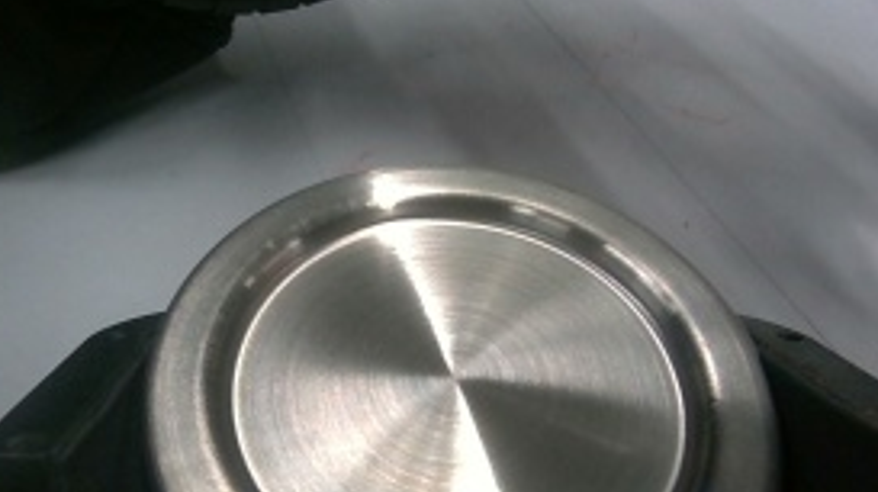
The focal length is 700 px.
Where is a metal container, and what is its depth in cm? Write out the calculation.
Location: (464, 419)
Opposite edges: (152, 434), (770, 434)
Apparent span = 770 - 152 = 618 px
Actual span: about 6.4 cm
Depth = focal length * actual span / apparent span = 700 * 6.4 / 618 = 7.2 cm
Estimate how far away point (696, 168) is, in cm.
19.4
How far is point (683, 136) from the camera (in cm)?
20.1
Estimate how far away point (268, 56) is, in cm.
23.4
